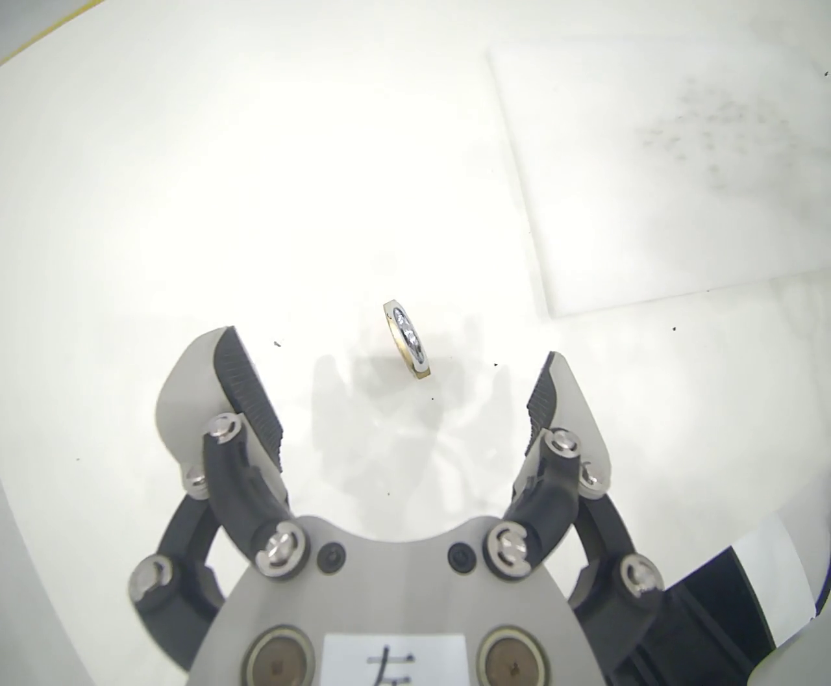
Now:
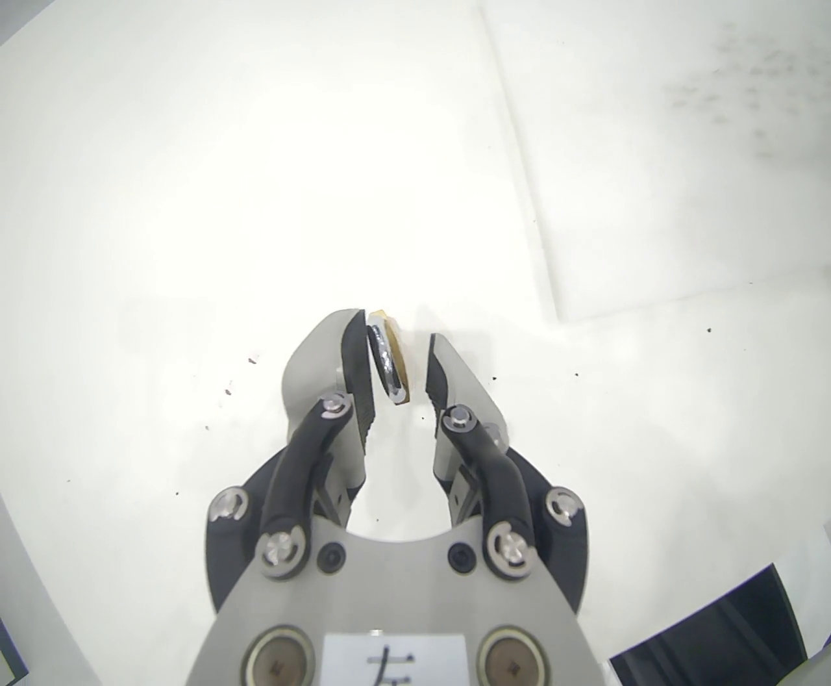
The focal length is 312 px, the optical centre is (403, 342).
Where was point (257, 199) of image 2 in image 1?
[289, 199]
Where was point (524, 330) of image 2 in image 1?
[520, 323]
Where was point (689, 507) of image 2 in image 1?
[663, 483]
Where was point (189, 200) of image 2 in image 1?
[225, 196]
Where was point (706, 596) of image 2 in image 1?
[683, 569]
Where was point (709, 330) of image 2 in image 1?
[674, 329]
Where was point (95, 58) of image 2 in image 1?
[136, 62]
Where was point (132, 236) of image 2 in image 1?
[165, 225]
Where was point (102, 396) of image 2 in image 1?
[122, 374]
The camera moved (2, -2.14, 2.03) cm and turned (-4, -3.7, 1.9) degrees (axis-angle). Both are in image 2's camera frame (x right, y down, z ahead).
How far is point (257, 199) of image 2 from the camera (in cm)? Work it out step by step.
In image 1: (289, 199)
Lens distortion: small
Corrected for the turn = (289, 199) rotated by (4, 3.7, -1.9) degrees = (303, 179)
Parallax in x = 303 − 257 = 46 px
Pixels from centre = 303 − 403 = -100 px
Depth = (focal length × move right − pixels from centre × move ahead) ÷ parallax = (312 × 2 − (-100) × 2.03) ÷ 46 = (624 − (-203)) ÷ 46 = 827 ÷ 46 = 18.0 cm
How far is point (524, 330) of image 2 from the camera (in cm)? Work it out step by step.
In image 1: (520, 323)
Lens distortion: small
Corrected for the turn = (520, 323) rotated by (4, 3.7, -1.9) degrees = (543, 296)
Parallax in y = 296 − 330 = -34 px
Pixels from centre = 296 − 342 = -46 px
Depth = (focal length × move down − pixels from centre × move ahead) ÷ parallax = (312 × (-2.14) − (-46) × 2.03) ÷ (-34) = (-667.68 − (-93.38)) ÷ (-34) = -574.3 ÷ (-34) = 16.9 cm
